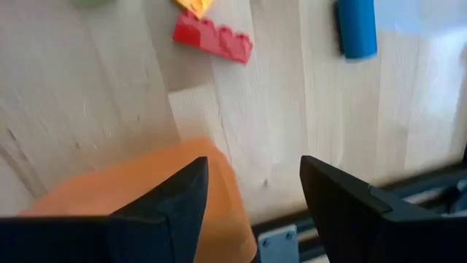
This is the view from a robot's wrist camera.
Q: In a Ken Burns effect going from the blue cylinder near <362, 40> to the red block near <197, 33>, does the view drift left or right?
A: Left
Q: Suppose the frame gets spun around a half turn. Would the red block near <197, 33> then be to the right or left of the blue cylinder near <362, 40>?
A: Right
